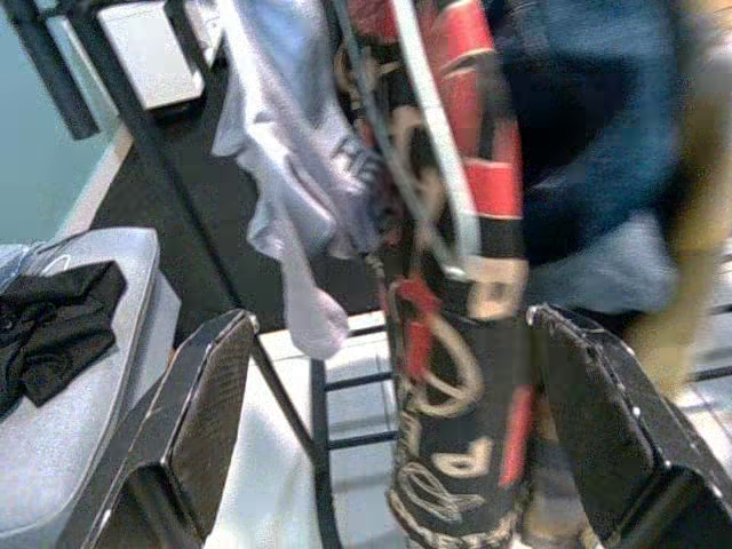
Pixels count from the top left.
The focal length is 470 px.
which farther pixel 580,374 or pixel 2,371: pixel 2,371
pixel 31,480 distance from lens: 586mm
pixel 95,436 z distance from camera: 618mm
